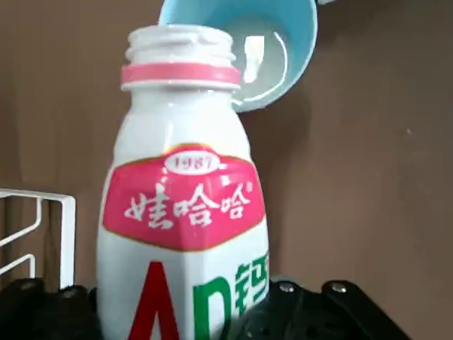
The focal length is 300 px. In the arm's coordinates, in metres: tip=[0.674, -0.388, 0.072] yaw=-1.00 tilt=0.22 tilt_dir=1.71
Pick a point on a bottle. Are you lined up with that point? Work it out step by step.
Bottle: at (181, 202)
Spot straight below the gripper: (226, 222)
Error right in the image ≈ 0.014 m (measured parallel to the ground, though from here the point appears left of the landing spot)
Error up in the image ≈ 0.042 m
Image right, in the arm's axes = (cos(yaw), sin(yaw)) = (cos(-1.00), sin(-1.00)) = (0.540, -0.841)
Image up, in the arm's axes = (-sin(yaw), cos(yaw)) = (0.841, 0.540)
Move = error right × image right + error up × image up = 0.014 × (0.540, -0.841) + 0.042 × (0.841, 0.540) = (0.043, 0.011) m
Goal = tip + move = (0.674, -0.388) + (0.043, 0.011) = (0.717, -0.377) m
Length of the move = √(0.043² + 0.011²) = 0.044 m
Lined up (within 0.02 m)? 0.044 ≥ 0.02, so no
